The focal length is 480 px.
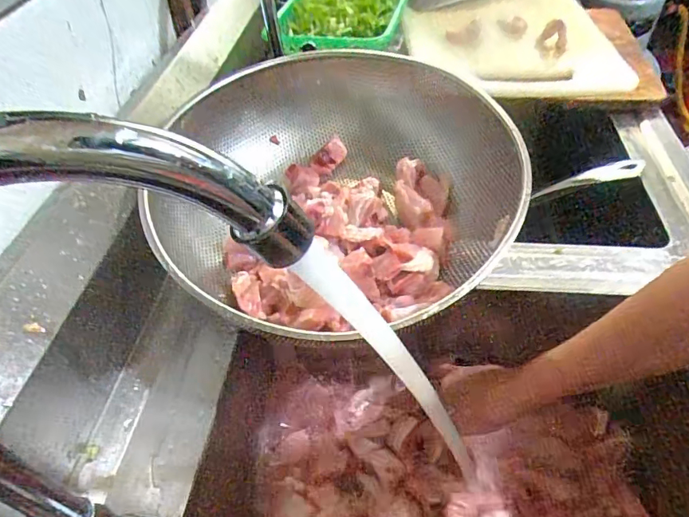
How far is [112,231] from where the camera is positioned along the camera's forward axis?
388 mm

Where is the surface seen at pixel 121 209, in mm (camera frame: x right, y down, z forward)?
(-183, -40, 392)

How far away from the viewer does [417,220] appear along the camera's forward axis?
0.478 metres

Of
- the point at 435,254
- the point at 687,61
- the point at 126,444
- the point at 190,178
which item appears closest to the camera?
the point at 190,178

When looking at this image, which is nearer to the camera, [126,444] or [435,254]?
[126,444]

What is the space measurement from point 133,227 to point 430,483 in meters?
0.388

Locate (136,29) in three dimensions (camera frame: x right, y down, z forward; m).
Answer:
(-0.212, -0.233, 0.489)

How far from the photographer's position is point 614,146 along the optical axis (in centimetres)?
62.7

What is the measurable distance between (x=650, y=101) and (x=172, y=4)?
607 millimetres

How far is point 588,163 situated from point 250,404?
53.0cm

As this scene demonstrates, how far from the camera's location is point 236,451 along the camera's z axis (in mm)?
532

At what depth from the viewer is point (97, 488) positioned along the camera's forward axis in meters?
0.344

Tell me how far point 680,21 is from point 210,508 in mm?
1405

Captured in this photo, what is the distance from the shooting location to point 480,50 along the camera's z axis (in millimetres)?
763

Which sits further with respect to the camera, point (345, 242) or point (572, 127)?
point (572, 127)

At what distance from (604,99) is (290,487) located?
618mm

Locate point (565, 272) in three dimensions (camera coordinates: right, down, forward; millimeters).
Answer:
(213, 13, 460)

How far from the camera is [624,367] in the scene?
400 mm

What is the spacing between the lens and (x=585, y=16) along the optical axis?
2.704 ft

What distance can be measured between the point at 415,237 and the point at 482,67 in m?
0.456

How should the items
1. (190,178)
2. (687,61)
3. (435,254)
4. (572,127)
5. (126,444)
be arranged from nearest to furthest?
(190,178) < (126,444) < (435,254) < (572,127) < (687,61)

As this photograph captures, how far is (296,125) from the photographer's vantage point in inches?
21.59

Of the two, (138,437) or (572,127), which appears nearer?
(138,437)
